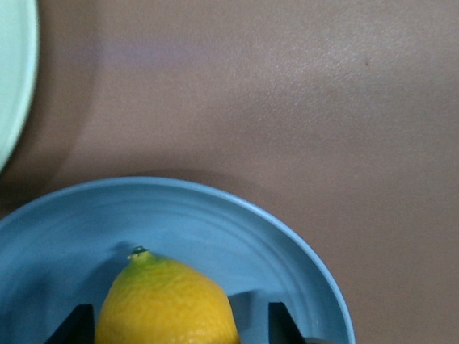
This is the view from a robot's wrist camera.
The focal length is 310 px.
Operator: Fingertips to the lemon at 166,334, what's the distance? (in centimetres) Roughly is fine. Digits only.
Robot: 6
